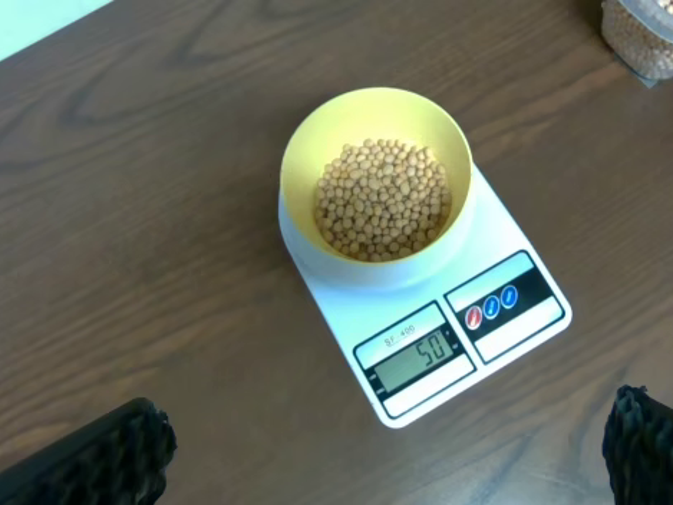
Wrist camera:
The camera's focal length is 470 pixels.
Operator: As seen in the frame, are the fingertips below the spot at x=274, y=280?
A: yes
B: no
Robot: A
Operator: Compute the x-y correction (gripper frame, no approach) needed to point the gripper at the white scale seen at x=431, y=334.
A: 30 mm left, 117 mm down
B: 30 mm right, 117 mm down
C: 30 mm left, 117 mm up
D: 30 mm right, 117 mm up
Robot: B
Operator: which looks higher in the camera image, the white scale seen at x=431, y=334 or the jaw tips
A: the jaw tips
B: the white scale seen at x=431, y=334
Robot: B
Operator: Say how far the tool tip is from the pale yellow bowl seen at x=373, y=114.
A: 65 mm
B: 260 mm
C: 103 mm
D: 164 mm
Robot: B
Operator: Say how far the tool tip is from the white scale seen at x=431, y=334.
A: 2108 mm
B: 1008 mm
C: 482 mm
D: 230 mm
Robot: D
